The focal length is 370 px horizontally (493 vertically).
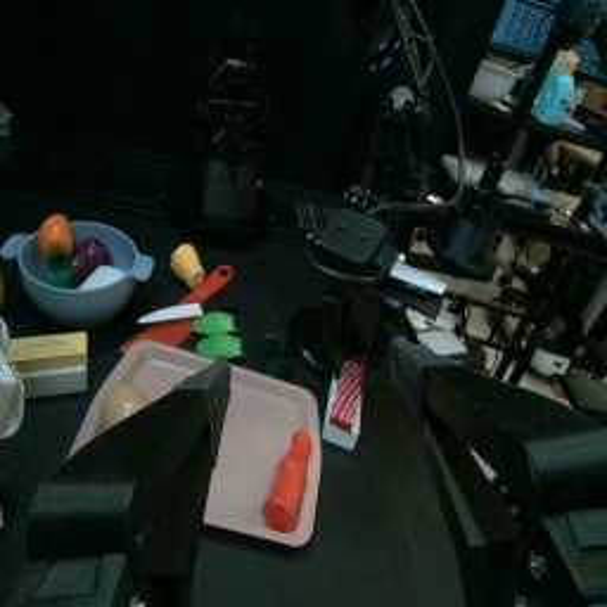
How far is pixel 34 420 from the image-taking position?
32.7cm

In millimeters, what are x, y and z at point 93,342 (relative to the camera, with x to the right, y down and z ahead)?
(-228, 30, 399)

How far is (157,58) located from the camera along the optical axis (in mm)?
670

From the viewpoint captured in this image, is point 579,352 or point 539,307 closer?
point 539,307

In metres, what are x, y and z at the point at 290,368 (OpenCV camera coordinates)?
(-0.016, 0.055, 0.441)

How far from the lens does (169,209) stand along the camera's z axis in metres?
0.591

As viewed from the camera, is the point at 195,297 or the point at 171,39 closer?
the point at 195,297

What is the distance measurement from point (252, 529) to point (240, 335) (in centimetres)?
19.8

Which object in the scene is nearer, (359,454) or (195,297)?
(359,454)

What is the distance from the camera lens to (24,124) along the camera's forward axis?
66.4cm

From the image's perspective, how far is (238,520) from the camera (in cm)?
31.4

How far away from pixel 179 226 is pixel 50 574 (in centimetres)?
55.3

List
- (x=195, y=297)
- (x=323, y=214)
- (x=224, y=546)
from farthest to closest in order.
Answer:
(x=323, y=214) → (x=195, y=297) → (x=224, y=546)

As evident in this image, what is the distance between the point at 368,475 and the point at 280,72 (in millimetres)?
610

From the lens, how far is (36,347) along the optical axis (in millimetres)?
342

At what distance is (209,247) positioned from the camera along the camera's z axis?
57.4 cm

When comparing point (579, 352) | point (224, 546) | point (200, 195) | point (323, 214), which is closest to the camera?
point (224, 546)

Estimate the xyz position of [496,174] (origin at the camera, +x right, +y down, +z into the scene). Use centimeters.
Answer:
(38.6, -19.9, 74.1)

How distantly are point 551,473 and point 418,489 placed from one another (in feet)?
1.122

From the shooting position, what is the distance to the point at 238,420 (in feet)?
1.245

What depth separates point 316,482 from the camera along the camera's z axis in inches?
13.42

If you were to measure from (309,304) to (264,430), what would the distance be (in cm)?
19.7

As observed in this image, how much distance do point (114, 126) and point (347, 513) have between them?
672mm
